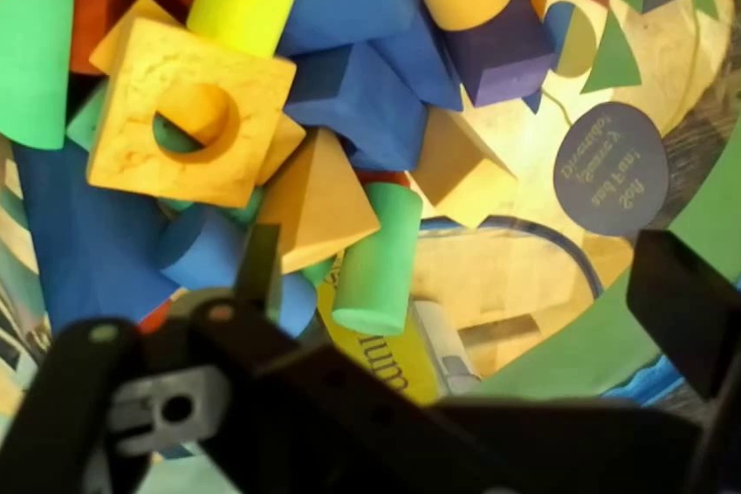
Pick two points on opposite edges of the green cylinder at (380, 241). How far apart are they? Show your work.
Real span ~ 8.0 cm
Edge pixels: (365, 334), (390, 183)
Span in pixels = sqrt((390 - 365)**2 + (334 - 183)**2) = 153 px
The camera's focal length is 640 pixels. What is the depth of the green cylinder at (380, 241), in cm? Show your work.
Distance = focal length * real span / span in pixels = 640 * 8.0 / 153 = 33.5 cm
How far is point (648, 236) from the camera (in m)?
0.152
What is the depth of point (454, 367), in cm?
56.0
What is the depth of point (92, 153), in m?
0.271
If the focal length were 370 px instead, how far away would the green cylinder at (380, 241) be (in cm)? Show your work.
Distance = focal length * real span / span in pixels = 370 * 8.0 / 153 = 19.3 cm
